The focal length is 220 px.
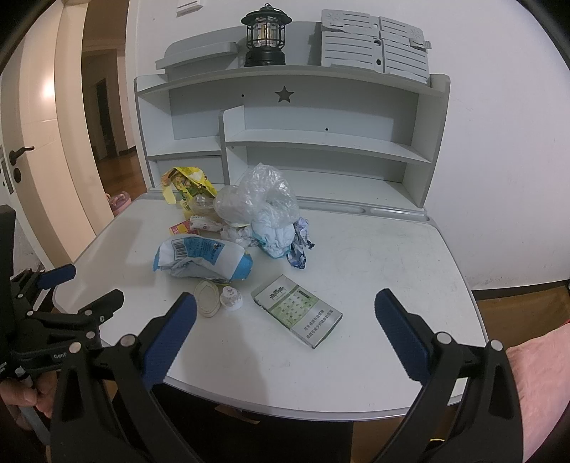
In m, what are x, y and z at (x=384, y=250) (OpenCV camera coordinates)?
(0.174, 0.031, 0.363)

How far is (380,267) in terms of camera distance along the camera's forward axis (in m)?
0.33

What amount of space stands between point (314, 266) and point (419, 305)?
17.7 cm

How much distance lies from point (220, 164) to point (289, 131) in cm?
20.5

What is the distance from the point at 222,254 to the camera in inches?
11.14

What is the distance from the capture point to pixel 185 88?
0.51m

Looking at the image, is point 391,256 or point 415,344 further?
point 391,256

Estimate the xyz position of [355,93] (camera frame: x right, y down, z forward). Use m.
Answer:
(0.183, -0.373, 0.474)

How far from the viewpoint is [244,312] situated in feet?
0.89

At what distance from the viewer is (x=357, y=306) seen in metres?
0.28

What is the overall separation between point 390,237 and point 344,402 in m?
0.31

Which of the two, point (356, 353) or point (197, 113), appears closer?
point (356, 353)

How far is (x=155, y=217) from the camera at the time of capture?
1.461 feet

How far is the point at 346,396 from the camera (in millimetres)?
179

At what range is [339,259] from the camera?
34.9cm

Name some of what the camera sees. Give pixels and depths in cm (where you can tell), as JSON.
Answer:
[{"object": "blue-and-white wrapper", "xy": [203, 256], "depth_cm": 28.7}, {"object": "green-white carton", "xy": [298, 315], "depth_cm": 25.6}, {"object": "yellow snack bag", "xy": [189, 185]}, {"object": "white lid", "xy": [207, 298], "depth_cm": 28.4}, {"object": "black lantern", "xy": [265, 36]}, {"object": "small cap", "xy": [232, 298], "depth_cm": 26.6}]

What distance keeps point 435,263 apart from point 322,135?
40.6cm
